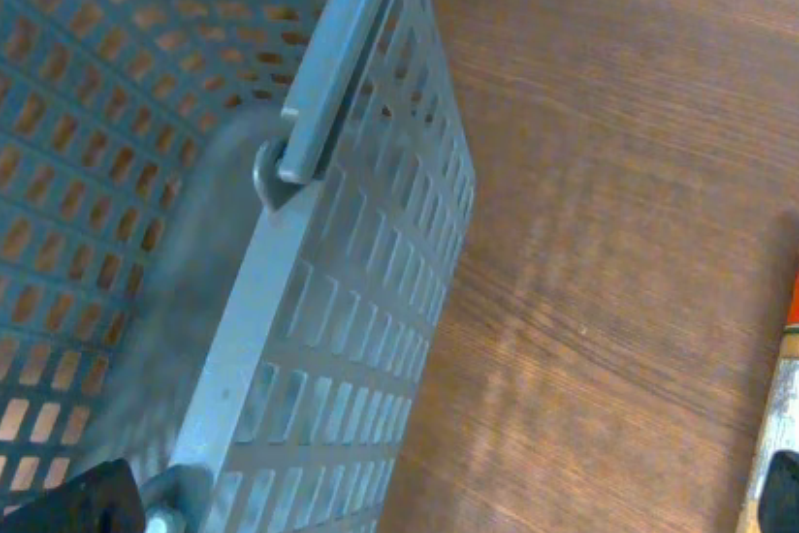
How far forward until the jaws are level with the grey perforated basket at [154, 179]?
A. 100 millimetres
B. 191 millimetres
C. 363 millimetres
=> C
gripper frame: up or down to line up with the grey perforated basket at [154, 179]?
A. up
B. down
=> B
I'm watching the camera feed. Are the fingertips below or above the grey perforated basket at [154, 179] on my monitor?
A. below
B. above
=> A
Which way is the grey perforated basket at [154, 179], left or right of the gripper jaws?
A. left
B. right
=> A
